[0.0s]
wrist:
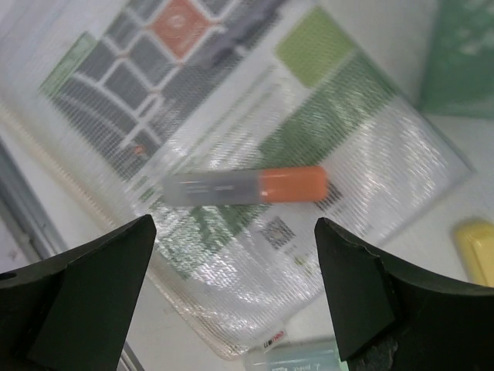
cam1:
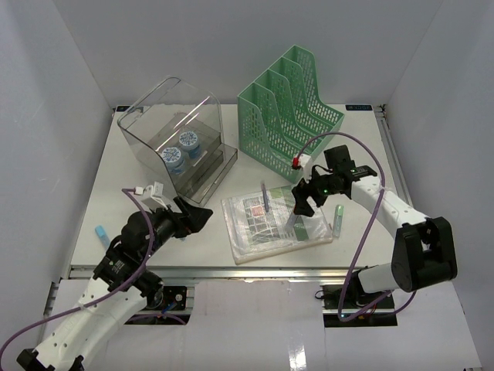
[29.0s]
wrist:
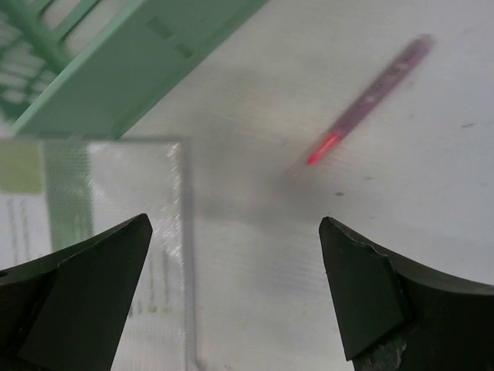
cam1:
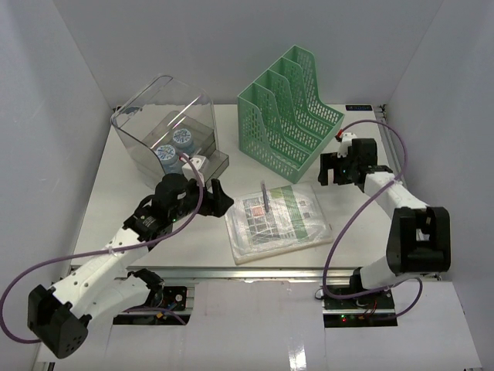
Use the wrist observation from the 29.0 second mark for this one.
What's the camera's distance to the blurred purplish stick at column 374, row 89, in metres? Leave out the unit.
0.193
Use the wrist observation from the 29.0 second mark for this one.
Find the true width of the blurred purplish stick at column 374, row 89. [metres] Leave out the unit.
0.013
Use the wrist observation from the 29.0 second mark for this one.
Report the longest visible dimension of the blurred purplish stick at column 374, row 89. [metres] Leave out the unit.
0.120
